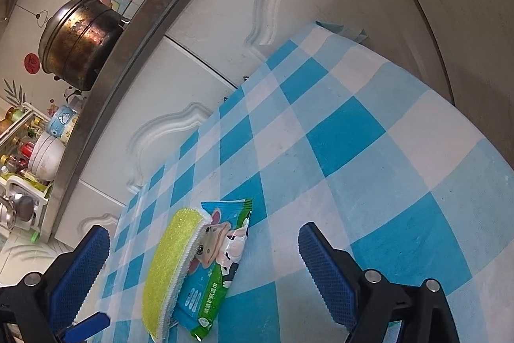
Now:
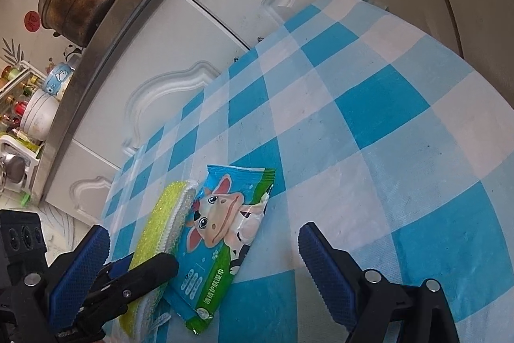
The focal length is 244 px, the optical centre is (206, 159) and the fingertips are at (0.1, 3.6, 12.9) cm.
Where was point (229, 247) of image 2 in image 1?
[220, 265]
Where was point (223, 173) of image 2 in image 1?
[214, 207]
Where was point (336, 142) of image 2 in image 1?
[307, 172]
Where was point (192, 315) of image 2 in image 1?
[195, 325]
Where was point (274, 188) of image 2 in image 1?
[253, 214]
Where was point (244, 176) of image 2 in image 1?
[230, 208]
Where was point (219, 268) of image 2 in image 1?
[213, 282]
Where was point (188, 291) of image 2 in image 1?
[190, 306]
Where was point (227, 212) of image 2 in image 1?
[217, 237]
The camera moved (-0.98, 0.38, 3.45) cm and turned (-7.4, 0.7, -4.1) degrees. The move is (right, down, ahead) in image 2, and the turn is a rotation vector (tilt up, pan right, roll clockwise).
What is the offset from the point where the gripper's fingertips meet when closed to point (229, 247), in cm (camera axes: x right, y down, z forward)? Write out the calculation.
Match in image 1: (220, 265)
Lens distortion: small
With the camera's turn undone = (220, 265) rotated by (7.4, -0.7, 4.1) degrees = (210, 230)
Parallax in x = 210 - 229 = -19 px
Pixels from centre = 210 - 206 = 4 px
Depth = (focal length * move right - pixels from centre * move ahead) / parallax = (244 * (-0.98) - 4 * 3.45) / (-19) = (-239.12 - 13.8) / (-19) = -252.92 / (-19) = 13.3 cm
Right of the camera: about 1.3 cm
Down from the camera: about 5.0 cm
Offset = (right, down, depth) - fingertips = (1.3, 5.0, 13.3) - (0.1, 3.6, 12.9) = (1.2, 1.4, 0.4) cm
Between the fingers? maybe
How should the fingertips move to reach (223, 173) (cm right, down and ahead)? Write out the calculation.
Match in image 1: (214, 207)
Lens distortion: too large to triangulate
Depth by eye: about 19.5 cm
Right of the camera = (x - centre x) * depth / focal length = (223 - 206) * 19.5 / 244 = 1.4 cm
Down from the camera = (y - centre y) * depth / focal length = (173 - 159) * 19.5 / 244 = 1.1 cm
Offset = (right, down, depth) - fingertips = (1.4, 1.1, 19.5) - (0.1, 3.6, 12.9) = (1.3, -2.5, 6.6) cm
Between the fingers? no
